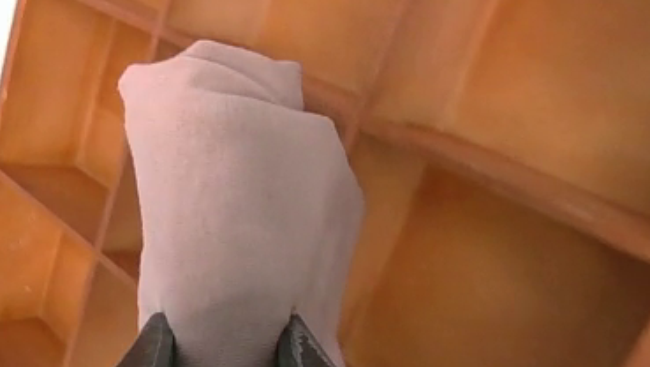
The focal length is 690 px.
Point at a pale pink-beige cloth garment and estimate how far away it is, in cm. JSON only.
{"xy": [251, 198], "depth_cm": 12.8}
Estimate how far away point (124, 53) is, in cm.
30.3
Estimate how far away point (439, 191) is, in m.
0.211
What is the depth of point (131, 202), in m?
0.253
